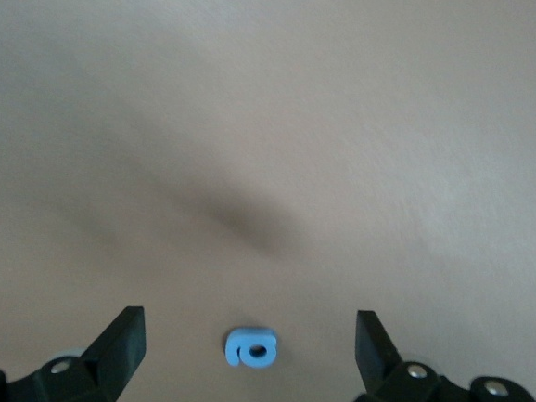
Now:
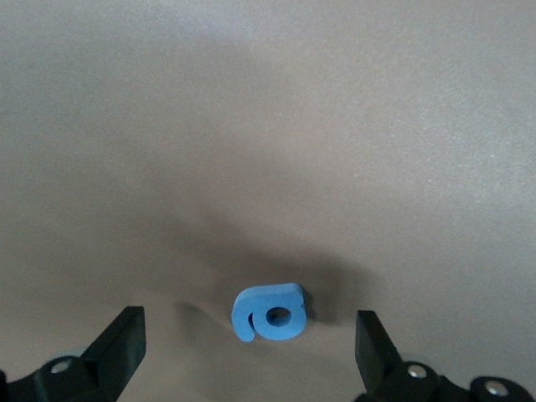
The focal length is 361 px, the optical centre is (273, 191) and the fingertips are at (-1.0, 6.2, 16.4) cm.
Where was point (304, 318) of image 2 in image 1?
[274, 354]
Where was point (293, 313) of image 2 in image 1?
[268, 350]
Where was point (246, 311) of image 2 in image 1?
[235, 344]
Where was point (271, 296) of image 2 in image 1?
[254, 337]
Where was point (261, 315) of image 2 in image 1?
[246, 349]
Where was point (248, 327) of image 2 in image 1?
[236, 356]
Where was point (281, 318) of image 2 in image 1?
[259, 353]
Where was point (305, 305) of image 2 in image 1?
[277, 346]
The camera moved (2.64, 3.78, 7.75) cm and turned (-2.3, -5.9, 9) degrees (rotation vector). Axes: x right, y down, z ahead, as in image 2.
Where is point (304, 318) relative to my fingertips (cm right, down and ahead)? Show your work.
In image 1: (274, 354)
Lens distortion: small
Corrected for the turn = (274, 354) rotated by (2.3, 5.9, -9) degrees = (335, 333)
Shift in x = 335 - 304 = 31 px
Pixels from centre = 335 - 273 = 62 px
Depth = (focal length × move right - pixels from centre × move ahead) / shift = (361 × 2.64 - 62 × 7.75) / 31 = (953.04 - 480.5) / 31 = 472.54 / 31 = 15.2 cm
Right of the camera = (x - centre x) × depth / focal length = (304 - 273) × 15.2 / 361 = 1.3 cm
Down from the camera = (y - centre y) × depth / focal length = (318 - 191) × 15.2 / 361 = 5.3 cm
Offset = (right, down, depth) - fingertips = (1.3, 5.3, 15.2) - (-1.0, 6.2, 16.4) = (2.3, -0.9, -1.2) cm
Between the fingers? maybe
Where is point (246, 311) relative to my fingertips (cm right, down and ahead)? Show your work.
In image 1: (235, 344)
Lens distortion: small
Corrected for the turn = (235, 344) rotated by (2.3, 5.9, -9) degrees = (295, 328)
Shift in x = 295 - 246 = 49 px
Pixels from centre = 295 - 273 = 22 px
Depth = (focal length × move right - pixels from centre × move ahead) / shift = (361 × 2.64 - 22 × 7.75) / 49 = (953.04 - 170.5) / 49 = 782.54 / 49 = 16.0 cm
Right of the camera = (x - centre x) × depth / focal length = (246 - 273) × 16.0 / 361 = -1.2 cm
Down from the camera = (y - centre y) × depth / focal length = (311 - 191) × 16.0 / 361 = 5.3 cm
Offset = (right, down, depth) - fingertips = (-1.2, 5.3, 16.0) - (-1.0, 6.2, 16.4) = (-0.2, -0.9, -0.4) cm
Between the fingers? yes
